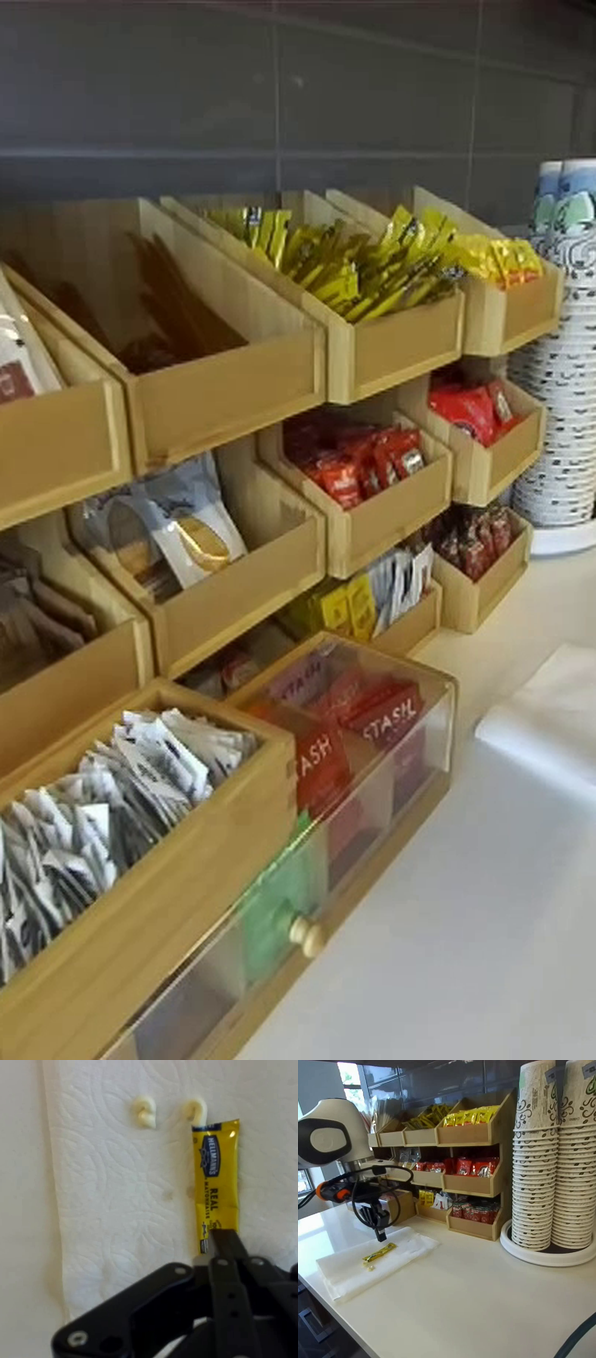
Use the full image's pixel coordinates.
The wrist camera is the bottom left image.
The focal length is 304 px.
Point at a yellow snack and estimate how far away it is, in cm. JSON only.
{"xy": [223, 1183], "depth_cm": 19.2}
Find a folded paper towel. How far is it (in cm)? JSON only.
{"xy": [122, 1183], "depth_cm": 19.9}
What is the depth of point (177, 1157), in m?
0.19
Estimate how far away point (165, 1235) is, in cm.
21.3
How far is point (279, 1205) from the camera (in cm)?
19.5
